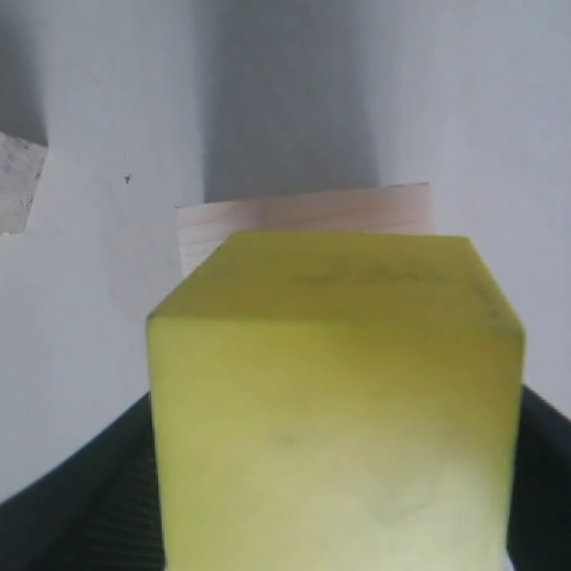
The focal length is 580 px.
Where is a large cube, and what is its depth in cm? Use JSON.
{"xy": [336, 405], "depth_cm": 8.1}
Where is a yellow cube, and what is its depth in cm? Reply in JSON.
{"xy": [330, 358], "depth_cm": 8.0}
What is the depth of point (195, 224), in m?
0.178
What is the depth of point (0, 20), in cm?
24.5
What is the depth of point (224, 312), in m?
0.082
